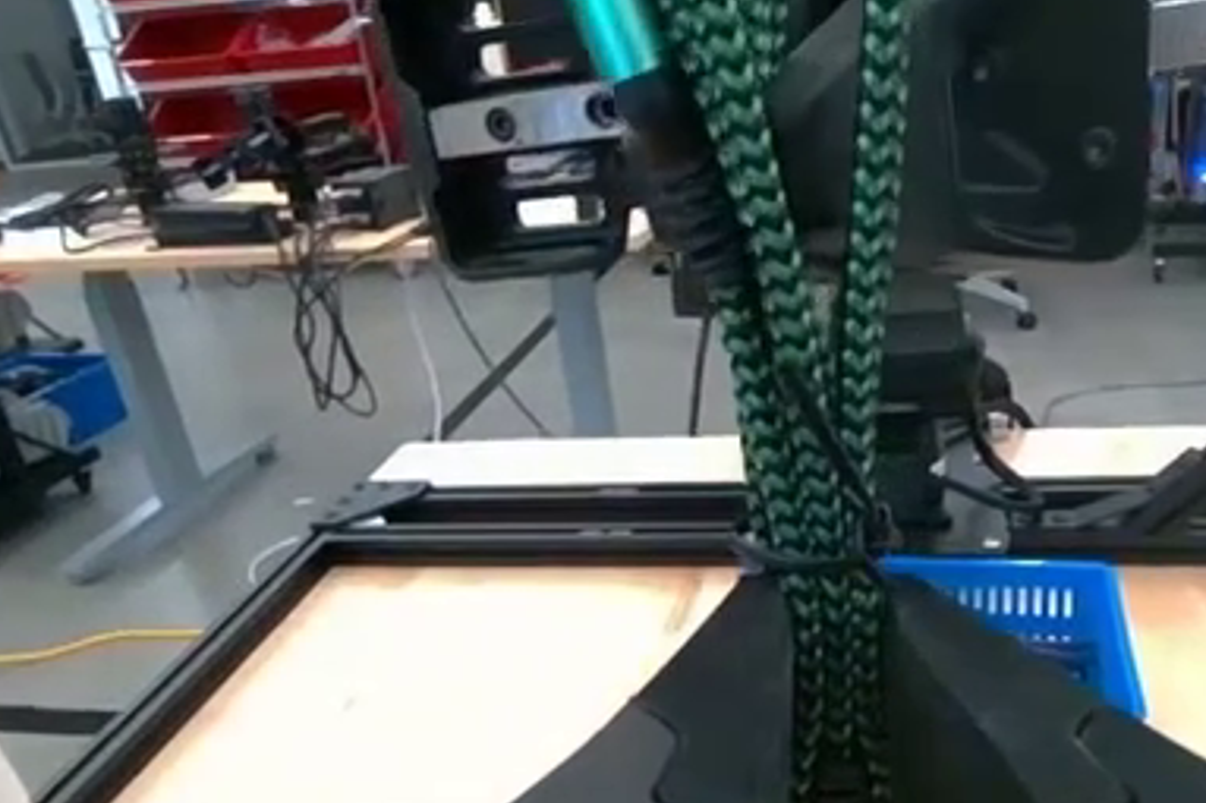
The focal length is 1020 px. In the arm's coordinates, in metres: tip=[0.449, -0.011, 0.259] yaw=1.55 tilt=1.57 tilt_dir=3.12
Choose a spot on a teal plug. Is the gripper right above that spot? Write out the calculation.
Teal plug: at (606, 1)
Going straight down, the gripper lands at: (842, 627)
Error right in the image ≈ -0.018 m
Error up in the image ≈ -0.004 m
Image right, in the arm's axes = (cos(yaw), sin(yaw)) = (cos(1.55), sin(1.55)) = (0.021, 1.000)
Image up, in the arm's axes = (-sin(yaw), cos(yaw)) = (-1.000, 0.021)
Move = error right × image right + error up × image up = -0.018 × (0.021, 1.000) + (-0.004) × (-1.000, 0.021) = (0.004, -0.018) m
New position = tip + move = (0.449, -0.011) + (0.004, -0.018) = (0.453, -0.029) m
Length of the move = √(0.004² + (-0.018)²) = 0.018 m
Lined up (within 0.02 m)? 0.018 < 0.02, so yes
